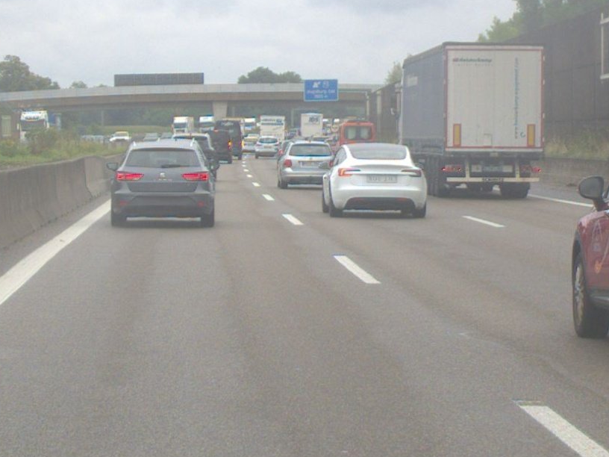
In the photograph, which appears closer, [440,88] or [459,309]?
[459,309]

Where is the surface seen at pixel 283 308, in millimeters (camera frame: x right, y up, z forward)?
(-171, -665, 21363)

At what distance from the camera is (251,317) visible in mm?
20308

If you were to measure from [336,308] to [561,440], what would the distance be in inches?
355

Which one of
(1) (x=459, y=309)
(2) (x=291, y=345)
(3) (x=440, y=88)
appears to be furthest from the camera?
(3) (x=440, y=88)

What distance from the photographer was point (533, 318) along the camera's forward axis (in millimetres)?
20648

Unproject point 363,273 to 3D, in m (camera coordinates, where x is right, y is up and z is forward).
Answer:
(0.61, -0.47, 26.56)

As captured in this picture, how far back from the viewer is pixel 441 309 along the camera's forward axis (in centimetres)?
2166

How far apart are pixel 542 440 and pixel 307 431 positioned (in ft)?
3.87

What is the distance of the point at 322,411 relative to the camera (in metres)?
13.6

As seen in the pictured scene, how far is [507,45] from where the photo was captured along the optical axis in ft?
210

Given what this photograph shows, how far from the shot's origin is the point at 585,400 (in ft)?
47.6

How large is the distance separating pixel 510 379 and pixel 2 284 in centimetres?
939

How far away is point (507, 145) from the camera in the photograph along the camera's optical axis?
64093 mm

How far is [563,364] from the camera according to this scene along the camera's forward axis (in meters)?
16.8

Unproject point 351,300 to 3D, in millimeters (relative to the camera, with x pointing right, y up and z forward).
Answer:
(411, -632, 22542)

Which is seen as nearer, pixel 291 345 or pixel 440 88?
pixel 291 345

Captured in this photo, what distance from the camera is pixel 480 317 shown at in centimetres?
2064

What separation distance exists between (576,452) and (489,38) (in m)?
52.3

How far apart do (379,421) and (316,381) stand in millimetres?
2049

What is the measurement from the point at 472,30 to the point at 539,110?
103 inches

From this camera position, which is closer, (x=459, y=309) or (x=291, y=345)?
(x=291, y=345)

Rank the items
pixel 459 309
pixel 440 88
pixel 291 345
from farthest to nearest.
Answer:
pixel 440 88 > pixel 459 309 > pixel 291 345
